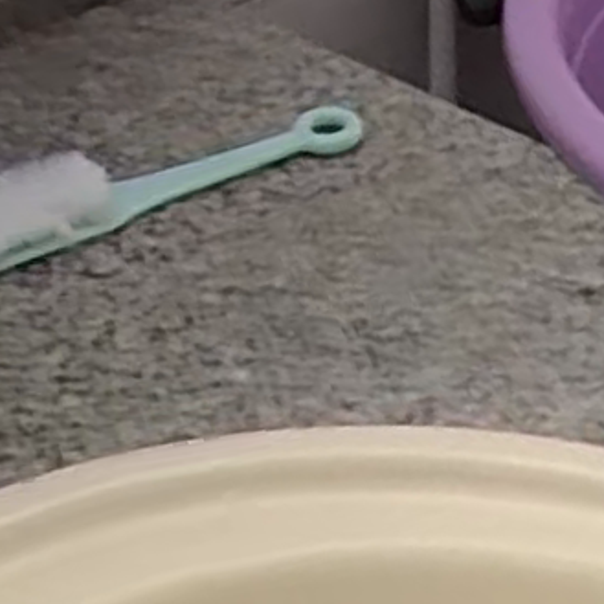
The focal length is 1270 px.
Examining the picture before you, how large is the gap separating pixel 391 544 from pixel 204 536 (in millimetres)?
54

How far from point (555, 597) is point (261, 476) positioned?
3.54 inches

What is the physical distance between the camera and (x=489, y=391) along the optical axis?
0.419 m

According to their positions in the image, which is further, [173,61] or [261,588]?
[173,61]

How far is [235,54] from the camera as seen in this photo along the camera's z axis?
607mm

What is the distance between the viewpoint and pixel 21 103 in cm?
58.9

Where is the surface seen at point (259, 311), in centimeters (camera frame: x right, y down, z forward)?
(-1.5, 0.3, 45.9)

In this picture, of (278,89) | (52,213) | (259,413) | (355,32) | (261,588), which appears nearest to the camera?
(261,588)

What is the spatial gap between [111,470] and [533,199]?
212 millimetres

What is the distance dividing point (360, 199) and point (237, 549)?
0.185m

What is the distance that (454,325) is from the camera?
17.58 inches

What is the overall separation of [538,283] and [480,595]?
0.445 feet

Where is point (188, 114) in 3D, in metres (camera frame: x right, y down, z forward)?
(-0.051, -0.084, 0.566)

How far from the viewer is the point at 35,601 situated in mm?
357

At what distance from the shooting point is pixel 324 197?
51.1 cm

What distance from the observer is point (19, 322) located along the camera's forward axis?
0.462m

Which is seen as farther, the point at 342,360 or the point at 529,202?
the point at 529,202

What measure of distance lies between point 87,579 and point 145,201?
191mm

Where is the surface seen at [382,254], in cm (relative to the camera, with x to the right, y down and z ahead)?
(3.0, -1.8, 48.0)

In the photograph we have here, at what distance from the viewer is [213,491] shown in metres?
0.377

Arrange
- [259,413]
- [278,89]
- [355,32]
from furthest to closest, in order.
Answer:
[355,32] → [278,89] → [259,413]

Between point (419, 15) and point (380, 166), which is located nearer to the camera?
point (380, 166)

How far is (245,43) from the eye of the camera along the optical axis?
2.028ft
